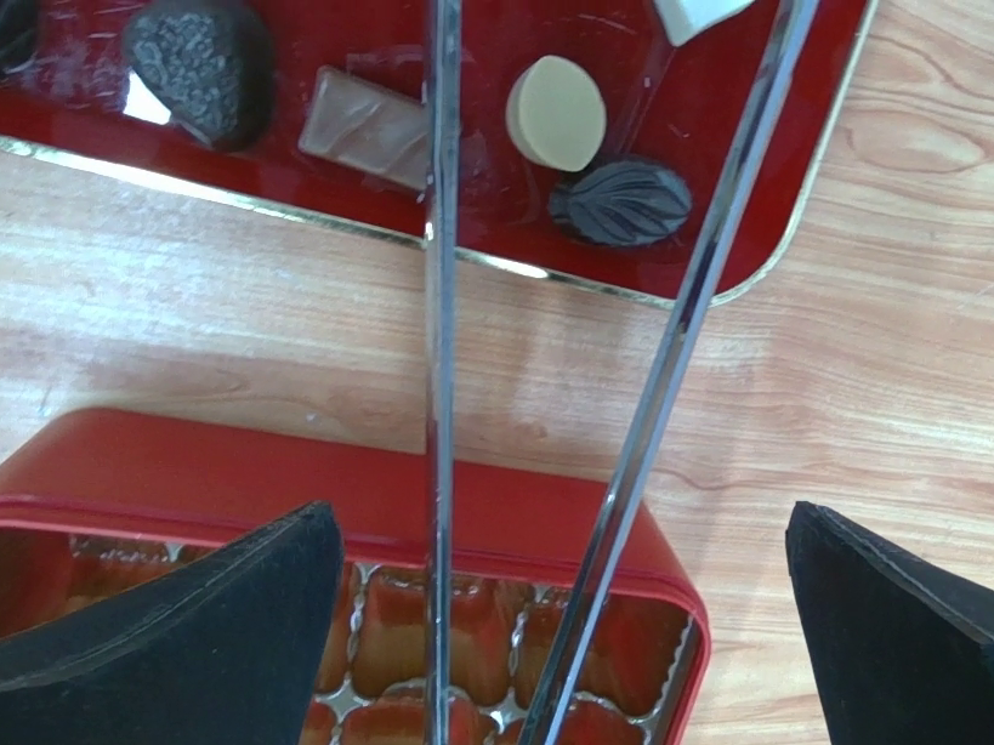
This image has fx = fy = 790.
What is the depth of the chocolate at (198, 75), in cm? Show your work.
Physical size ≈ 2.8 cm
Opposite edges: (138, 75), (273, 75)
Apparent size = 273 - 138 = 135 px
Distance = focal length * physical size / apparent size = 790 * 2.8 / 135 = 16.4 cm
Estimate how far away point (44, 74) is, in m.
0.177
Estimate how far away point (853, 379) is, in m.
0.248
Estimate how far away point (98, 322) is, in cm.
20.2
